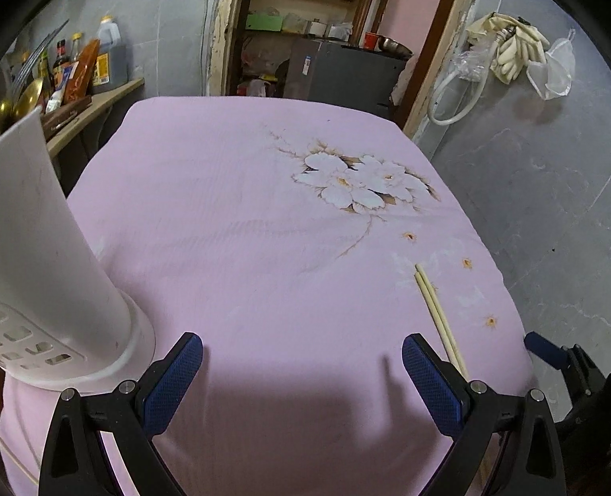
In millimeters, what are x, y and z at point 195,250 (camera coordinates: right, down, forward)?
(-77, 1, 159)

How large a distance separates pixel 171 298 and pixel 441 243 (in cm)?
23.6

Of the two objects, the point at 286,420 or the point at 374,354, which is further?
the point at 374,354

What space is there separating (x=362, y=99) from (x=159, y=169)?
1.123 meters

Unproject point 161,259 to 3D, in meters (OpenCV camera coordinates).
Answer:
(-0.099, 0.007, 0.149)

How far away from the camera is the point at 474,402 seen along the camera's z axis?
0.178 ft

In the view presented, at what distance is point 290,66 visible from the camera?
3.772ft

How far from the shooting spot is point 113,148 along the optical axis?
0.714 feet

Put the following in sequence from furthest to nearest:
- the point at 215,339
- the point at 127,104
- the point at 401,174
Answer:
the point at 127,104
the point at 401,174
the point at 215,339

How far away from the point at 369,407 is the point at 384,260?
11.1 centimetres

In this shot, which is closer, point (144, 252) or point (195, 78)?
point (144, 252)

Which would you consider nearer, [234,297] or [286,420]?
[286,420]

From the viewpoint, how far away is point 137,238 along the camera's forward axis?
0.154 metres

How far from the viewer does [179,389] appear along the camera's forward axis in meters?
0.078

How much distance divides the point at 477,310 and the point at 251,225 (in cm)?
20.7

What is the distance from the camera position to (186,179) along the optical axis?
0.205 m

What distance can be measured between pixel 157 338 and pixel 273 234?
10.8 centimetres

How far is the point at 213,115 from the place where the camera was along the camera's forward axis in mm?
296

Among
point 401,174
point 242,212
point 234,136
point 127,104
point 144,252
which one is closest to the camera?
point 144,252

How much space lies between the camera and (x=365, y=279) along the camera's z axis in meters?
0.170

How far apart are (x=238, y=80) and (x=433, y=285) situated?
168.1 cm

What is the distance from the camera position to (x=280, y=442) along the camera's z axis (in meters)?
0.094

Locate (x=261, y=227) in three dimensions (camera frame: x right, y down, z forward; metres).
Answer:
(-0.034, -0.016, 0.184)
